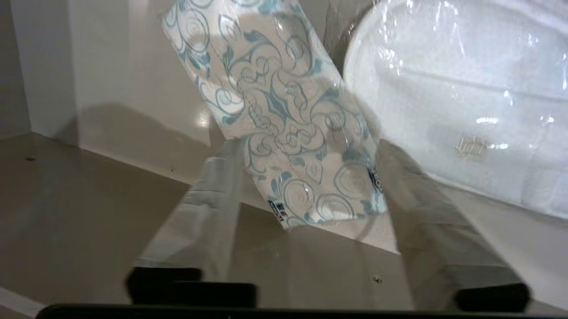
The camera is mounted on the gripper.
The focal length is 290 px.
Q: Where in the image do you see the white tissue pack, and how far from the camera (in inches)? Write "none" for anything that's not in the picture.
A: (284, 124), 8.5 inches
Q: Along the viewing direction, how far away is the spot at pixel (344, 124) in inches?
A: 7.8 inches
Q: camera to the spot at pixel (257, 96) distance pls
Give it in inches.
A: 8.4 inches
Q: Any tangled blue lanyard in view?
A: no
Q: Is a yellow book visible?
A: no
